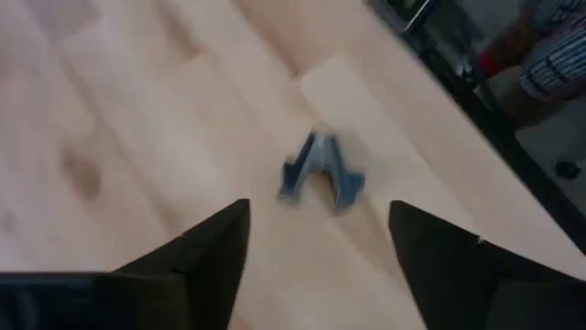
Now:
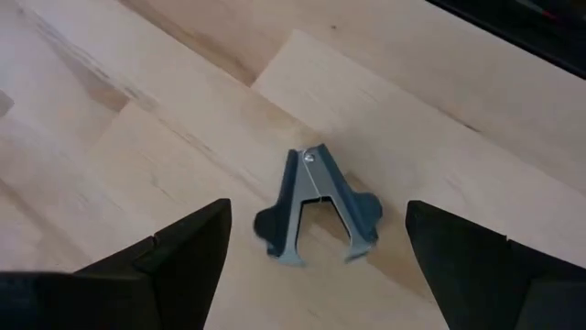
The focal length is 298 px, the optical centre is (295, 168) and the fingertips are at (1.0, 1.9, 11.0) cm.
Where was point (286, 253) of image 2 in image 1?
[291, 196]
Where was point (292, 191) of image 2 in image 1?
[305, 159]
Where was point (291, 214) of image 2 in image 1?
[301, 173]
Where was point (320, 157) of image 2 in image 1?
[331, 143]
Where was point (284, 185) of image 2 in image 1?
[301, 153]
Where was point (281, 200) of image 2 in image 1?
[297, 161]
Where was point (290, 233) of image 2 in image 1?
[297, 185]
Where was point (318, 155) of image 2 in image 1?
[330, 141]
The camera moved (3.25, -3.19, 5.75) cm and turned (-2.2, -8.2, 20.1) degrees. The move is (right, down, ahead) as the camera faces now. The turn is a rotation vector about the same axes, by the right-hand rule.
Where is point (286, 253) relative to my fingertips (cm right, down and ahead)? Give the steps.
Same point in image 1: (291, 196)
Lens distortion: small
With the camera's turn undone = (291, 196) rotated by (2.2, 8.2, -20.1) degrees = (341, 177)
Parallax in y = 177 - 253 = -76 px
Pixels from centre = 177 - 168 = 9 px
Depth = (focal length * move down - pixels from centre * move ahead) / parallax = (298 * (-3.19) - 9 * 5.75) / (-76) = (-950.62 - 51.75) / (-76) = -1002.37 / (-76) = 13.2 cm
Right of the camera = (x - centre x) * depth / focal length = (286 - 295) * 13.2 / 298 = -0.4 cm
Down from the camera = (y - centre y) * depth / focal length = (253 - 168) * 13.2 / 298 = 3.8 cm
From the fingertips = (right, down, depth) - fingertips = (-0.4, 3.8, 13.2) - (1.0, 1.9, 11.0) = (-1.4, 1.9, 2.2) cm
Between the fingers? no
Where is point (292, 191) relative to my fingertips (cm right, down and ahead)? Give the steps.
Same point in image 1: (305, 159)
Lens distortion: small
With the camera's turn undone = (305, 159) rotated by (2.2, 8.2, -20.1) degrees = (342, 137)
Parallax in y = 137 - 191 = -54 px
Pixels from centre = 137 - 168 = -31 px
Depth = (focal length * move down - pixels from centre * move ahead) / parallax = (298 * (-3.19) - (-31) * 5.75) / (-54) = (-950.62 - (-178.25)) / (-54) = -772.37 / (-54) = 14.3 cm
Right of the camera = (x - centre x) * depth / focal length = (292 - 295) * 14.3 / 298 = -0.1 cm
Down from the camera = (y - centre y) * depth / focal length = (191 - 168) * 14.3 / 298 = 1.1 cm
From the fingertips = (right, down, depth) - fingertips = (-0.1, 1.1, 14.3) - (1.0, 1.9, 11.0) = (-1.1, -0.8, 3.3) cm
Between the fingers? no
